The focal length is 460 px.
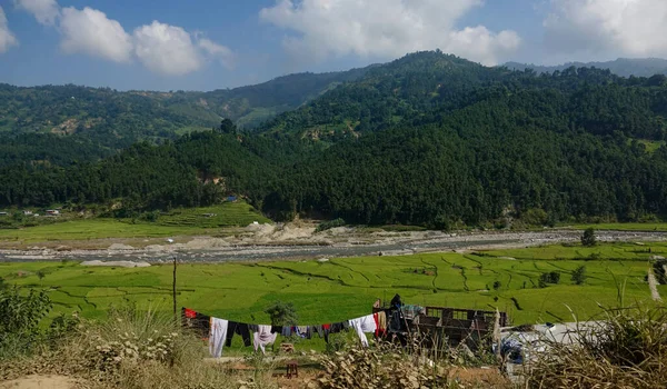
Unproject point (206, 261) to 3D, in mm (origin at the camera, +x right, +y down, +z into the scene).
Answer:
(-17377, 9182, 62438)

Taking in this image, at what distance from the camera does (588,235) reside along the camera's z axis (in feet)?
218

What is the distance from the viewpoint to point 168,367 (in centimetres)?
811

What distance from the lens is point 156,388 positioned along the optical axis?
7.35 metres

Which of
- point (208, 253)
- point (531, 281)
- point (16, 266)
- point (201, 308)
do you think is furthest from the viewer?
point (208, 253)

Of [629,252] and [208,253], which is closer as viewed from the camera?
[629,252]

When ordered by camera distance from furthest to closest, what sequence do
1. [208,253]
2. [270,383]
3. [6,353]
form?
[208,253], [6,353], [270,383]

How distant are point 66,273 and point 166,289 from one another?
53.0 ft

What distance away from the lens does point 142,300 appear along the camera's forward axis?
37156 millimetres

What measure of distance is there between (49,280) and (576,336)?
51.8 metres

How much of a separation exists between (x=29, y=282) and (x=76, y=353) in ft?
146

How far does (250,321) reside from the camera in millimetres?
31250

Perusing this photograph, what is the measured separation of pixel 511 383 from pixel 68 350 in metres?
7.60

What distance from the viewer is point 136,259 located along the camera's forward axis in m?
63.6

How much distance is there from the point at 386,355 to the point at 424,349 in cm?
55

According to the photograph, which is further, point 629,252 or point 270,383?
point 629,252

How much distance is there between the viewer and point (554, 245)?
229 ft

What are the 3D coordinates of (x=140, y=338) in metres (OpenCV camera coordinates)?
(-3.55, 2.65, 8.41)

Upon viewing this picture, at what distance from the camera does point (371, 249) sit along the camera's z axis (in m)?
72.6

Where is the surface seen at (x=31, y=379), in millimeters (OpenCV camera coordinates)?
(-5073, 3111, 7688)

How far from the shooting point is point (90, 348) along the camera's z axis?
26.9ft

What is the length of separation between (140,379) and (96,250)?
7118 cm

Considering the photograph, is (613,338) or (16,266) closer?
(613,338)
